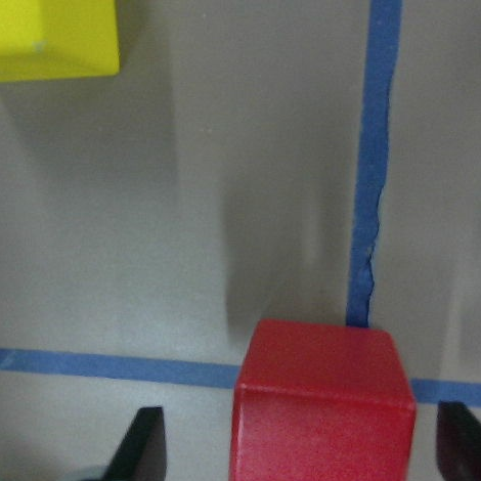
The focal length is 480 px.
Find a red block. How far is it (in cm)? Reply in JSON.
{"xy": [325, 403], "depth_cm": 12.8}
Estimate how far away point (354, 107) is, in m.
0.156
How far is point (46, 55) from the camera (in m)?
0.121
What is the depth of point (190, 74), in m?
0.159
